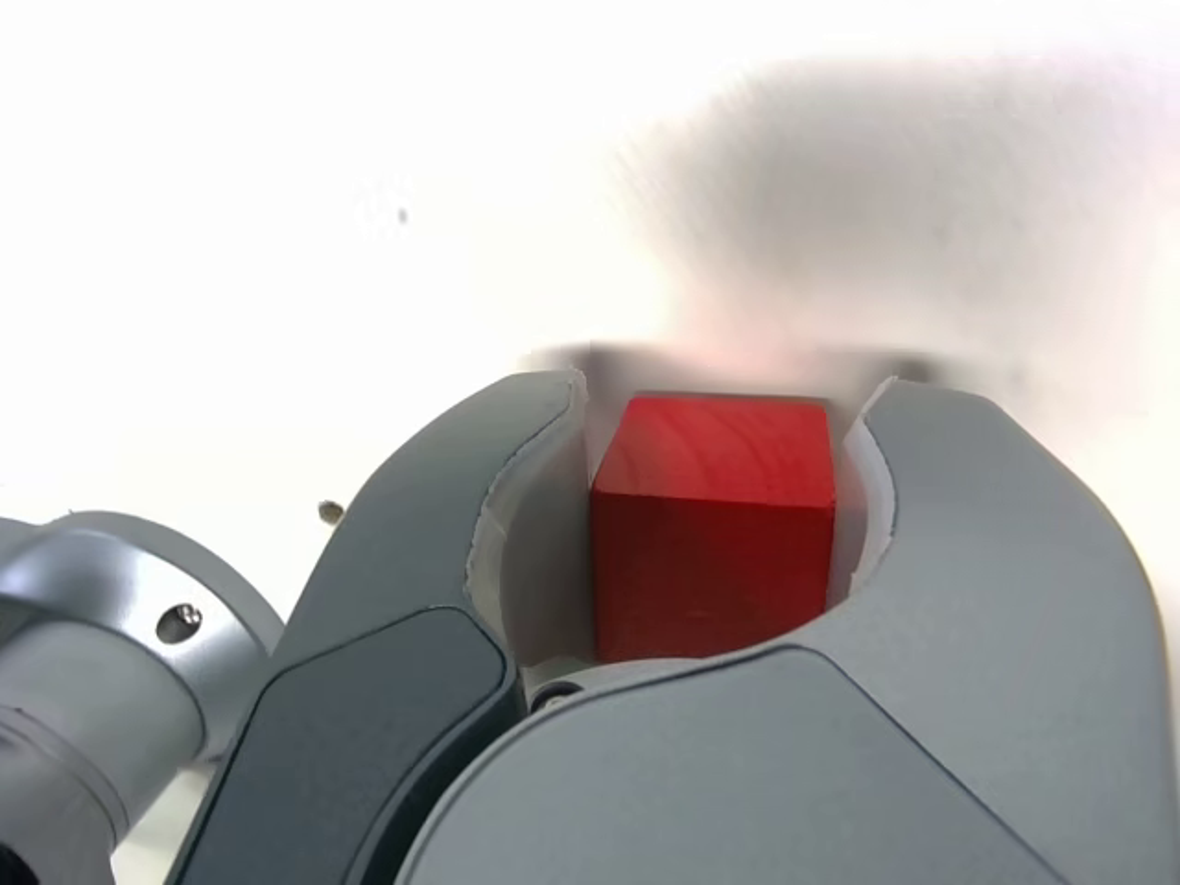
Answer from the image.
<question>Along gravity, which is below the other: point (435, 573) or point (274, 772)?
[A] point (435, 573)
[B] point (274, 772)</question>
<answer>[A] point (435, 573)</answer>
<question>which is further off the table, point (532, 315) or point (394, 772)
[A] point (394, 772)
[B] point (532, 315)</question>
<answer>[A] point (394, 772)</answer>
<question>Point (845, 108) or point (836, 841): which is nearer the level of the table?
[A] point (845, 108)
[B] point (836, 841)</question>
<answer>[A] point (845, 108)</answer>
